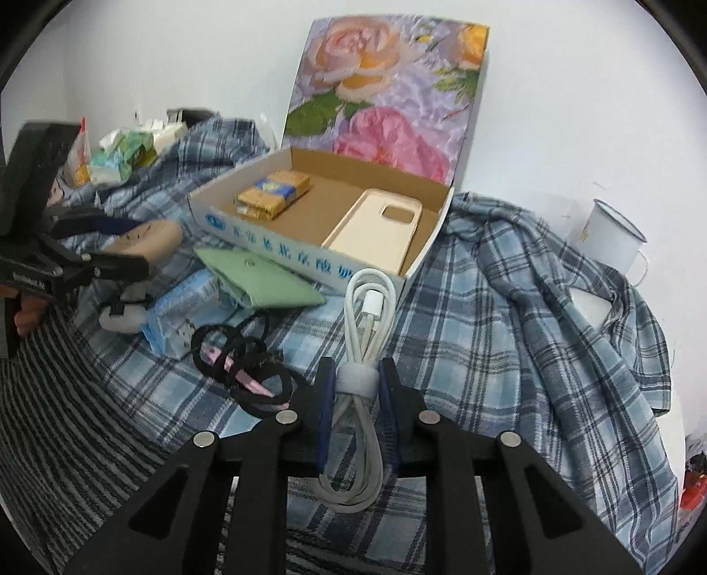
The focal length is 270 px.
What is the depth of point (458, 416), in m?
0.144
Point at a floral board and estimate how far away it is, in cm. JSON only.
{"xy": [386, 88], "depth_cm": 30.5}
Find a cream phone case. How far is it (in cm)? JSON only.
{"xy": [376, 232], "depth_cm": 27.2}
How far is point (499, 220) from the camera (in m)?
0.248
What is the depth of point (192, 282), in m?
0.165
